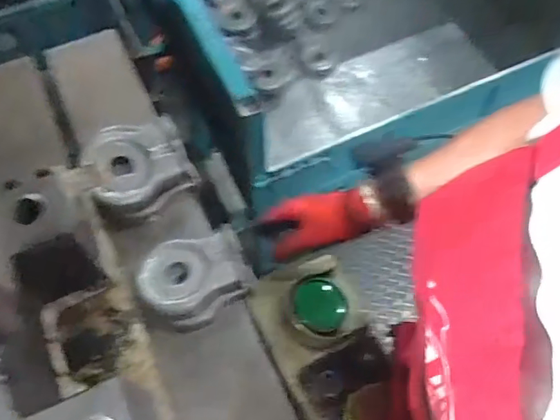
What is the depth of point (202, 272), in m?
0.571
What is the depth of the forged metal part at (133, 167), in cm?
63.2
